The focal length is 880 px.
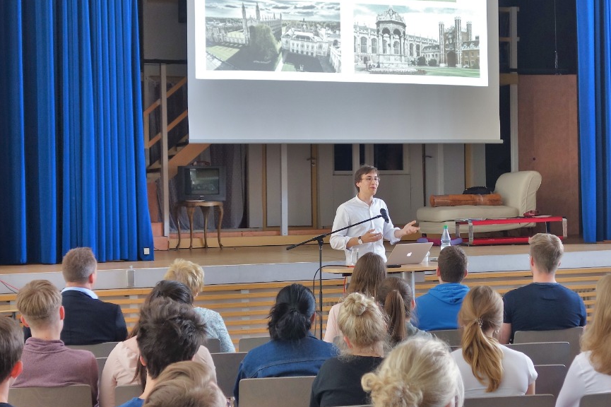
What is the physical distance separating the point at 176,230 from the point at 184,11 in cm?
255

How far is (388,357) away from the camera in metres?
2.01

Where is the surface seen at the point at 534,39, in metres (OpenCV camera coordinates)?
(2.94, -2.11, 11.13)

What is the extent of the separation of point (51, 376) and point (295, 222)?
8.15 metres

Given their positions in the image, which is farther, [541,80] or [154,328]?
[541,80]

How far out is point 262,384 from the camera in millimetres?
3204

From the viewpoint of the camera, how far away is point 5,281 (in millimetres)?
6993

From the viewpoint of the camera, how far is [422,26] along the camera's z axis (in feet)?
29.2

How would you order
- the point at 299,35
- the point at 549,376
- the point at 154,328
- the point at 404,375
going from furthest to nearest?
1. the point at 299,35
2. the point at 549,376
3. the point at 154,328
4. the point at 404,375

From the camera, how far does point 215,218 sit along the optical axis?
35.3 feet

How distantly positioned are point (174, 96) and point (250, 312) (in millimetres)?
4457

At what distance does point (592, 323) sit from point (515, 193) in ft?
22.3

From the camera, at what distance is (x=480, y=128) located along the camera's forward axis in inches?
364

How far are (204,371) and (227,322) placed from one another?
5.40 meters

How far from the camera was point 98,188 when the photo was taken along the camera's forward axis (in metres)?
8.10

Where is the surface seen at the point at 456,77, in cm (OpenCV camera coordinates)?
(156, -130, 902)

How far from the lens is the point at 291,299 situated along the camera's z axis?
3.47 meters

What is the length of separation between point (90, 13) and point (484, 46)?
12.9 ft

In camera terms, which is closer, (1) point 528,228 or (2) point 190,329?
(2) point 190,329

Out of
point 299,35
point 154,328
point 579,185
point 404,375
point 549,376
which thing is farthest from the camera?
point 579,185

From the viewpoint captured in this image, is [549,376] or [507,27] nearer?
[549,376]

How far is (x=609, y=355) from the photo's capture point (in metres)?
2.94

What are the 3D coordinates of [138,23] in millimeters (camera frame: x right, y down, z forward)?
(-1518, -1642, 8219)
